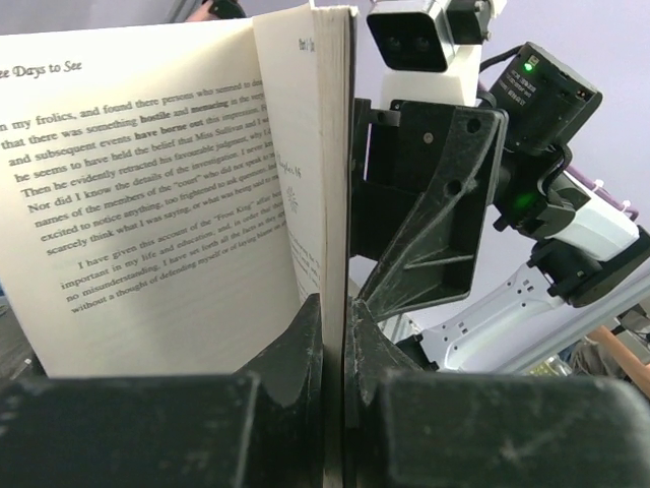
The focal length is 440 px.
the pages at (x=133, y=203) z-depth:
17.1 centimeters.
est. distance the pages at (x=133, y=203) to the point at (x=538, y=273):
52.4 centimeters.
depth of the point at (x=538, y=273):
55.7 centimeters.
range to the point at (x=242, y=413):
3.3 centimeters.
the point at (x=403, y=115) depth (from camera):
25.1 centimeters.
